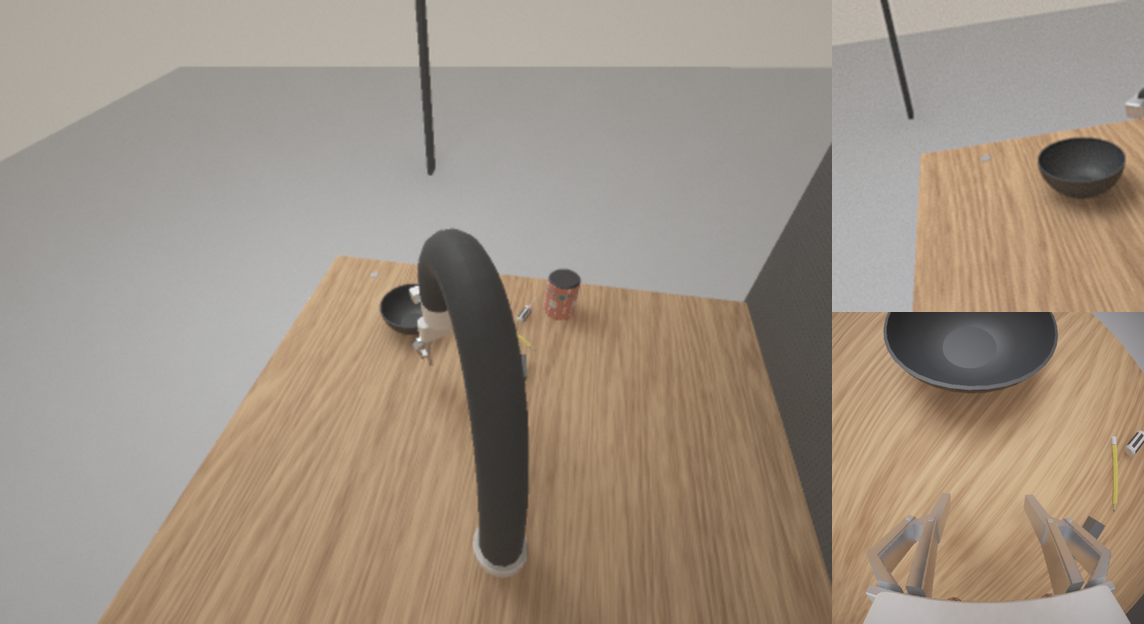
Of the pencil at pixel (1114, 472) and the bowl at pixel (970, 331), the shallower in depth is the bowl.
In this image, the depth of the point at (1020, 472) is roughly 19.7 centimeters.
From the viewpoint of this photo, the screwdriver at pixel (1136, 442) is 19.9 centimeters away.
